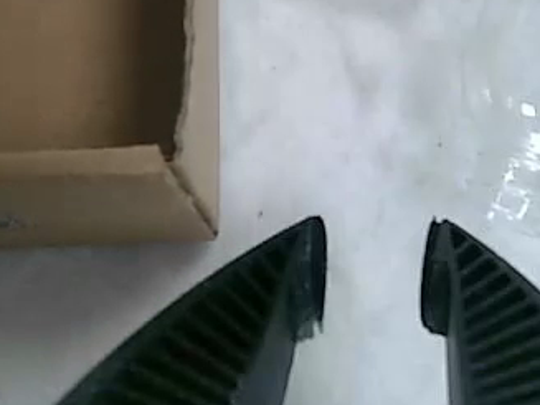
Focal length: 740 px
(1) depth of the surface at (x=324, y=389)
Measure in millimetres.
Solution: 160 millimetres
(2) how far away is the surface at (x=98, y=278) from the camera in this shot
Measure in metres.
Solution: 0.17 metres
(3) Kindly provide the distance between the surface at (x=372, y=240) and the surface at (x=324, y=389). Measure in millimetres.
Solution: 34 millimetres
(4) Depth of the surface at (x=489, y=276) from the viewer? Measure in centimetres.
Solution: 12 centimetres
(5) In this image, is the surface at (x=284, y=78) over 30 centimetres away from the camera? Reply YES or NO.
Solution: NO
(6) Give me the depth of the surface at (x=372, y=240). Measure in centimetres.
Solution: 17 centimetres
